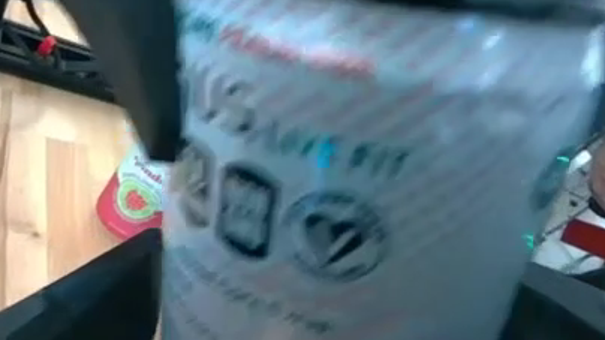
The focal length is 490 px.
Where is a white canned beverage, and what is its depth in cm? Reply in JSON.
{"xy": [388, 86], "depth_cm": 4.6}
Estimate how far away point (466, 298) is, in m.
0.061
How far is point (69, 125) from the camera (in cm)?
53.0
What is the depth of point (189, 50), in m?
0.058
